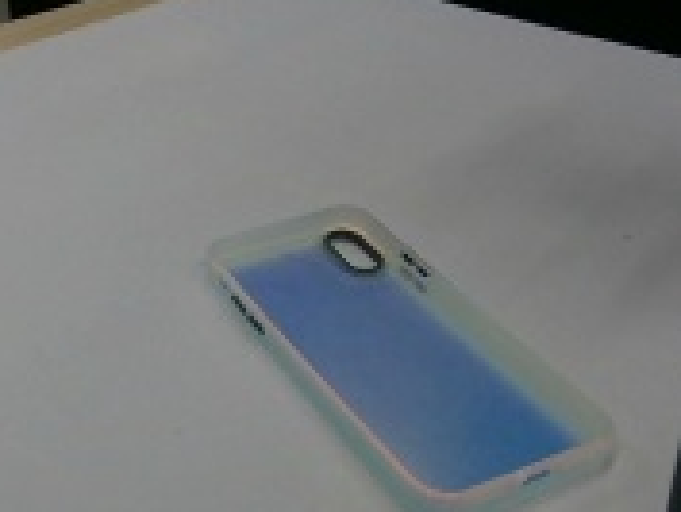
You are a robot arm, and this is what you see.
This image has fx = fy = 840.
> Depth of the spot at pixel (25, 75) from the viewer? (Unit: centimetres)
47.6 cm.
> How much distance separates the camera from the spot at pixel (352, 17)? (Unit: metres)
0.614 m.
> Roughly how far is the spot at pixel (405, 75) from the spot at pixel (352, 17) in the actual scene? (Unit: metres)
0.111 m.
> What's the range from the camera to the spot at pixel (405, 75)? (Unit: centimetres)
52.5 cm.
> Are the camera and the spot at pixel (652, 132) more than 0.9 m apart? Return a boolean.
False
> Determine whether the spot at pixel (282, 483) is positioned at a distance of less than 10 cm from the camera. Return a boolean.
False
